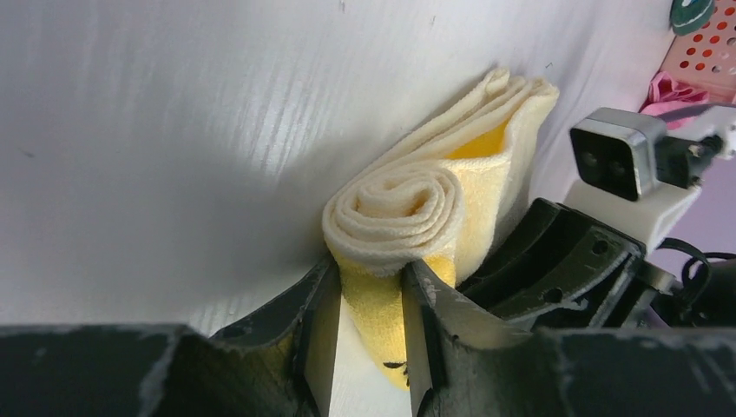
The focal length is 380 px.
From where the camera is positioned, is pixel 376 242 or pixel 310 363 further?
pixel 376 242

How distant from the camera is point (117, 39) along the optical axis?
73 mm

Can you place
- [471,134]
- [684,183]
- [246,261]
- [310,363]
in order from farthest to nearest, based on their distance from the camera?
[684,183] → [471,134] → [246,261] → [310,363]

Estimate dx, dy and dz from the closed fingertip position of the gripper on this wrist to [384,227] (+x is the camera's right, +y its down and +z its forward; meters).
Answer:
(0.006, -0.013, -0.026)

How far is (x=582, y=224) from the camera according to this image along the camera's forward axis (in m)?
0.205

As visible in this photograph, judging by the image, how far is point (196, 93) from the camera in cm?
8.7

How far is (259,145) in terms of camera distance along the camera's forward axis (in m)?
0.105

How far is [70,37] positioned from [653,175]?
23.2 cm

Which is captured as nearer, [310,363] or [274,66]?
[310,363]

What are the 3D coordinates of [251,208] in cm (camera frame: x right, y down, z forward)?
(-3.6, 0.0, 11.1)

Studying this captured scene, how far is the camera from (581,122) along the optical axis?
204 mm

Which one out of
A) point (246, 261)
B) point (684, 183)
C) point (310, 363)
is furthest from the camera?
point (684, 183)

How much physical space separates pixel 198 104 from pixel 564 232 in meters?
0.196

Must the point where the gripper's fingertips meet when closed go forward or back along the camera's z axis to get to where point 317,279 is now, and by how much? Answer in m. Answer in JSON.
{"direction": "back", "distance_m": 0.041}

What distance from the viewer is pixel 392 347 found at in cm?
15.7

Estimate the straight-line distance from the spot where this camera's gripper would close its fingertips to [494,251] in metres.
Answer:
0.107

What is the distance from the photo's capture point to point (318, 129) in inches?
4.63

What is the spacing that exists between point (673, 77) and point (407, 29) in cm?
49.5

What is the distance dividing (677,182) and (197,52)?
8.76 inches

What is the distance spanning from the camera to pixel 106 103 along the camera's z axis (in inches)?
2.96

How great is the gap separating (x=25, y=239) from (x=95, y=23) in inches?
1.77

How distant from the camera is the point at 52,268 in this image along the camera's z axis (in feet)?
0.263

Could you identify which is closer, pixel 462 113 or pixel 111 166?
pixel 111 166

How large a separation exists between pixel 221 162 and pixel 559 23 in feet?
0.675

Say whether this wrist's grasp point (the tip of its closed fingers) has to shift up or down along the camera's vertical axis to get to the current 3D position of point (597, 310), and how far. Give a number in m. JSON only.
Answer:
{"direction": "down", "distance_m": 0.032}

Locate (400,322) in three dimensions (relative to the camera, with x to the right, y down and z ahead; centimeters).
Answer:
(1.0, 4.4, 14.7)

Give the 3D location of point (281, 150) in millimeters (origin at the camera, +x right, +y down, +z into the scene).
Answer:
(-27, -17, 111)
